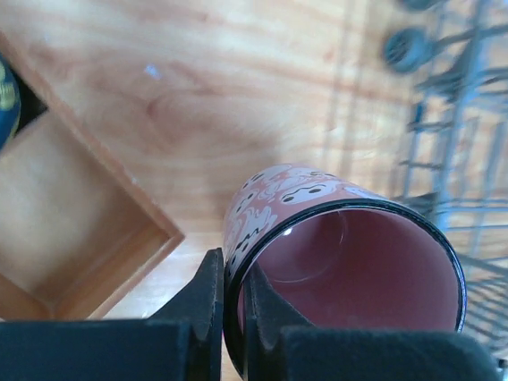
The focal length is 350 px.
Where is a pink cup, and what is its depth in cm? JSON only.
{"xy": [355, 259], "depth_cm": 17.9}
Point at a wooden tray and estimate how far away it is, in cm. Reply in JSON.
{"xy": [54, 234], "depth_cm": 20.2}
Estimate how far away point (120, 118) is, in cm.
20.6
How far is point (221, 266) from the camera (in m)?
0.123
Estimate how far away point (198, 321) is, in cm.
7.8
